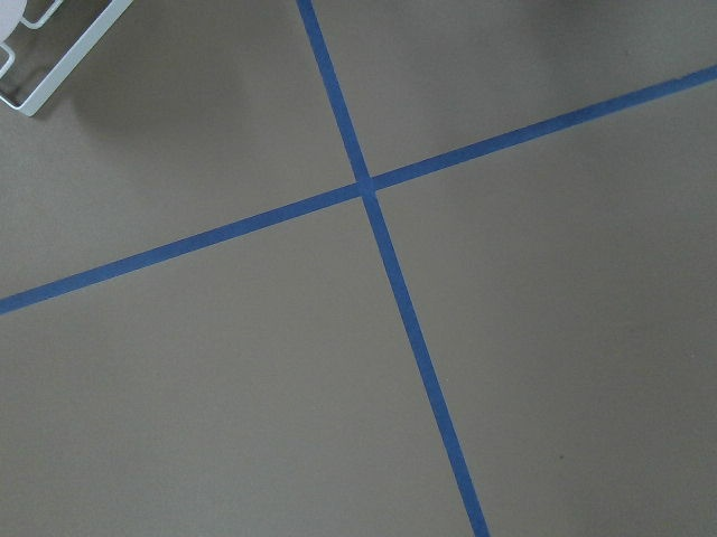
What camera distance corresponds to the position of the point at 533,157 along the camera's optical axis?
1.191 feet

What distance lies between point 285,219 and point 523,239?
16.6cm

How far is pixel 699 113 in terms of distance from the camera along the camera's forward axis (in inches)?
14.38

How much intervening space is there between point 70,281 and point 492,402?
30.1 cm

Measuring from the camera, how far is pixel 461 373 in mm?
358

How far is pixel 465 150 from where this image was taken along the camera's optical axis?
363 millimetres

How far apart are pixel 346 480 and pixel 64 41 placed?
36.0cm

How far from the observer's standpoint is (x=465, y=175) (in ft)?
1.188

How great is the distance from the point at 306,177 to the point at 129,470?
0.233 m

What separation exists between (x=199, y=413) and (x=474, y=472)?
7.53 inches

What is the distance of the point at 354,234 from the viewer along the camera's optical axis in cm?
36.0

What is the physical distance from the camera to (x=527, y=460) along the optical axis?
35.6cm

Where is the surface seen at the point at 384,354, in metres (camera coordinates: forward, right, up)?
(0.357, 0.018, -0.057)

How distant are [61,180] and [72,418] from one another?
0.537 feet

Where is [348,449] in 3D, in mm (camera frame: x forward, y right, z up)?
(355, -7, -121)

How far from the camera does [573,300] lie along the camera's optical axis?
1.182ft

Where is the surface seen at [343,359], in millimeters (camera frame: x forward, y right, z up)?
(357, -11, -60)

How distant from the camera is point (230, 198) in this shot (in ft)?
1.180
